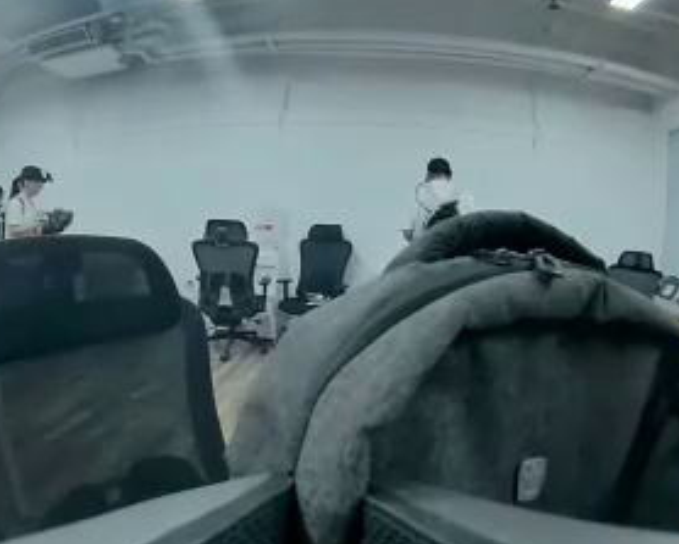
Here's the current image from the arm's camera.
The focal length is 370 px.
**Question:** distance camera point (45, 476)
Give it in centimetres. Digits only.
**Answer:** 39.5

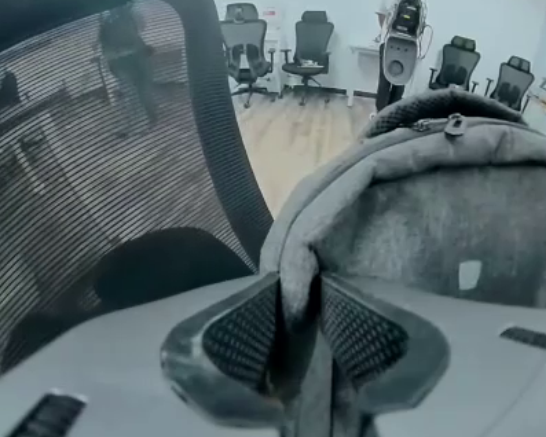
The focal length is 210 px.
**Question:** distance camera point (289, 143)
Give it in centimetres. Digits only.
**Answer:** 171.5

